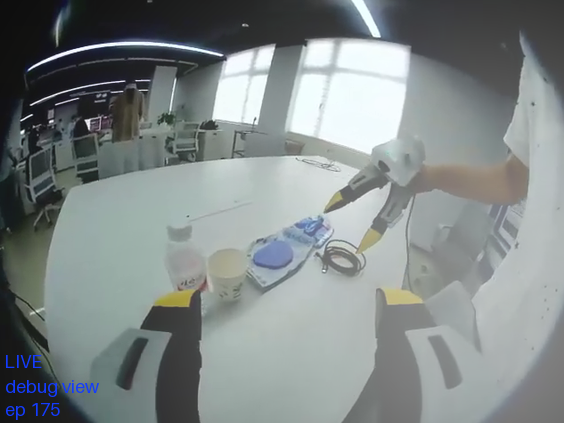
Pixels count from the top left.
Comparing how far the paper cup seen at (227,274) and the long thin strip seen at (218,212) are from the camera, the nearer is the paper cup.
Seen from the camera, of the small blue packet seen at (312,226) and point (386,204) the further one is the small blue packet seen at (312,226).
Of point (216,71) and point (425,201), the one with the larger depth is point (216,71).
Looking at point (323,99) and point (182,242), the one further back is point (323,99).
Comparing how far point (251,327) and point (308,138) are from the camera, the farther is point (308,138).
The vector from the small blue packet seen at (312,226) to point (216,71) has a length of 5087 mm.
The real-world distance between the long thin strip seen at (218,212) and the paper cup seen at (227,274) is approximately 348 mm.
